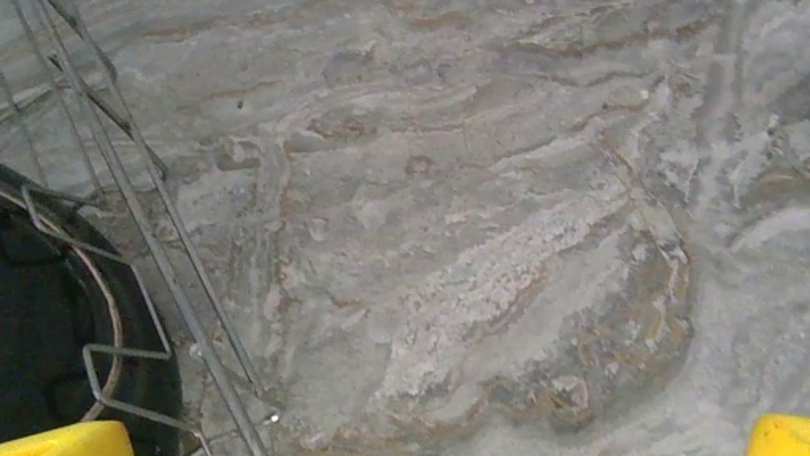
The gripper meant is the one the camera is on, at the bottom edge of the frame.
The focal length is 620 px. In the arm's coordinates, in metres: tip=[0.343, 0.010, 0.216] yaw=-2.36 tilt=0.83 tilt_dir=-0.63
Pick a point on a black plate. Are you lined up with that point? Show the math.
Black plate: at (3, 309)
Where the gripper would land if lowered vertically: (518, 454)
Gap right in the image ≈ -0.212 m
Gap up in the image ≈ 0.061 m
Image right, in the arm's axes = (cos(yaw), sin(yaw)) = (cos(-2.36), sin(-2.36)) = (-0.710, -0.704)
Image up, in the arm's axes = (-sin(yaw), cos(yaw)) = (0.704, -0.710)
Move = gap right * image right + gap up * image up = -0.212 * (-0.710, -0.704) + 0.061 * (0.704, -0.710) = (0.193, 0.106) m
New position = tip + move = (0.343, 0.010) + (0.193, 0.106) = (0.536, 0.116) m
Distance to move = sqrt(0.193^2 + 0.106^2) = 0.220 m
Lined up (within 0.02 m)? 0.220 >= 0.02, so no
